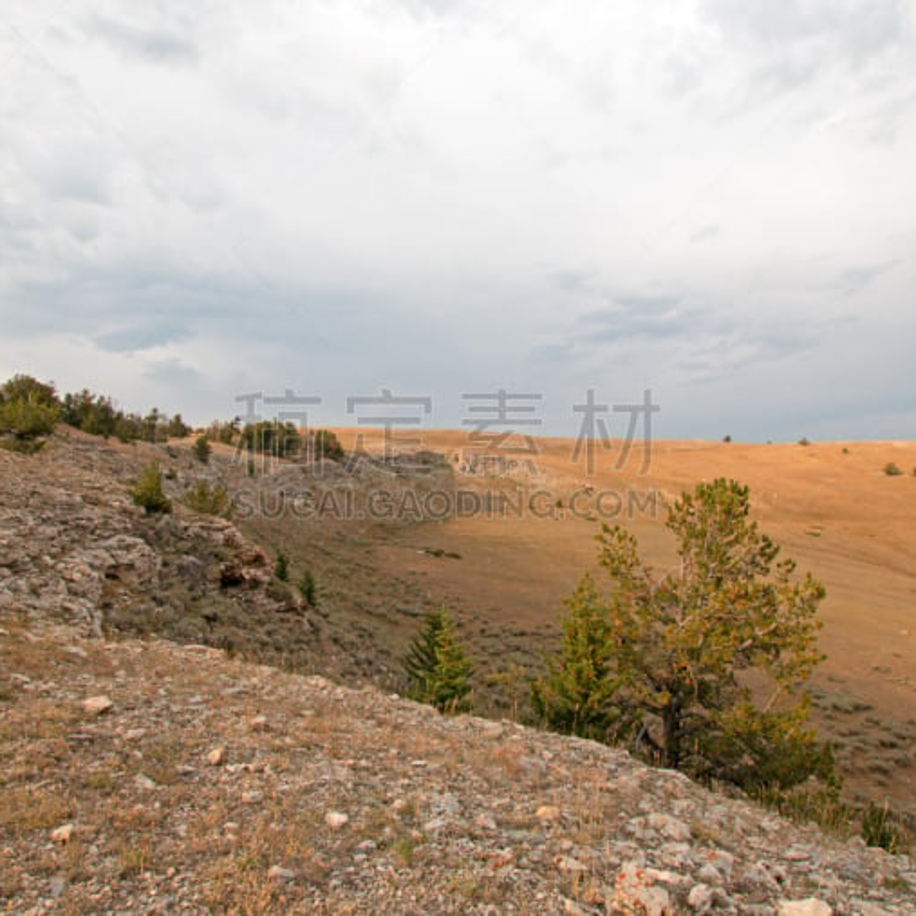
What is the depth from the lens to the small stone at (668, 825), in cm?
468.0
